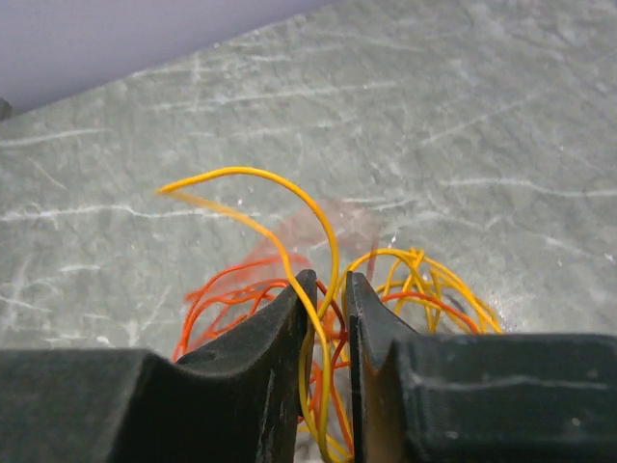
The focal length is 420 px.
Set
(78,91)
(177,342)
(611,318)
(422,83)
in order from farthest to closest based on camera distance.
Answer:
1. (78,91)
2. (422,83)
3. (177,342)
4. (611,318)

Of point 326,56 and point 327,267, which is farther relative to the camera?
point 326,56

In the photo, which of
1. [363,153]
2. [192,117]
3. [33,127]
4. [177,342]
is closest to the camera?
[177,342]

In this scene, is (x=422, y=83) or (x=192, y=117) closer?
(x=422, y=83)

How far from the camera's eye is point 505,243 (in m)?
0.195

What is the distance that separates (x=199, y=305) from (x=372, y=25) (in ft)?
0.823

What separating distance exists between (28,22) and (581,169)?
0.412 metres

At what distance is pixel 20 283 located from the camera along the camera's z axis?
0.264m

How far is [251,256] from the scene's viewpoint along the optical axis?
231mm

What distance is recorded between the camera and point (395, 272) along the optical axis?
0.201 metres

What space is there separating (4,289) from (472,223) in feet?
0.898

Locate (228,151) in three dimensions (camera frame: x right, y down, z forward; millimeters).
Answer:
(-52, -53, 283)

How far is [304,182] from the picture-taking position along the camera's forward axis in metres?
0.251

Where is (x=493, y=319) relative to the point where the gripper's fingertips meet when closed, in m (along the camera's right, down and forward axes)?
(0.073, 0.021, 0.027)

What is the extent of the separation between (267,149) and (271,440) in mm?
224

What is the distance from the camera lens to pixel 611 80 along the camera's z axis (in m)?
0.234

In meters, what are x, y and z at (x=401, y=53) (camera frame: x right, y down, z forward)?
(0.068, -0.129, 0.297)

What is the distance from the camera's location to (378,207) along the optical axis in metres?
0.227

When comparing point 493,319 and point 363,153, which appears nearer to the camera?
point 493,319

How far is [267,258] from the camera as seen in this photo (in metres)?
0.227

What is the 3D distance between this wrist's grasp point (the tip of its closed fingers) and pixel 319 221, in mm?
86

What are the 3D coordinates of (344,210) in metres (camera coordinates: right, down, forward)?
(0.020, -0.012, 0.232)

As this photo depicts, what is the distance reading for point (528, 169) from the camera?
8.48 inches

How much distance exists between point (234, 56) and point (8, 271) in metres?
0.222

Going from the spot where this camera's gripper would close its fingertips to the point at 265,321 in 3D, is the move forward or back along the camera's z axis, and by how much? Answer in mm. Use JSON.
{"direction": "back", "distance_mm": 52}

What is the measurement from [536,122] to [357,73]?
127 millimetres

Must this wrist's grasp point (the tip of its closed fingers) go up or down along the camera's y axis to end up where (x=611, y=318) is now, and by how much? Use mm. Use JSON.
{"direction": "down", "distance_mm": 19}
